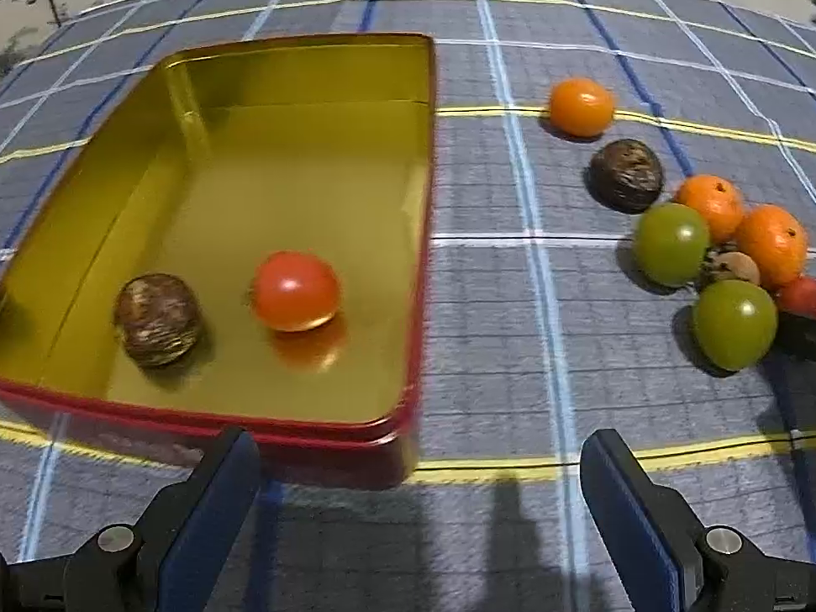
The breadth of the red tomato at column 296, row 289 is about 34 millimetres.
From where the picture was taken, the orange at column 716, row 197 is about 215 millimetres away.
Going straight from the red fruit at column 809, row 297 to the red tomato at column 296, row 289 covers 218 millimetres.
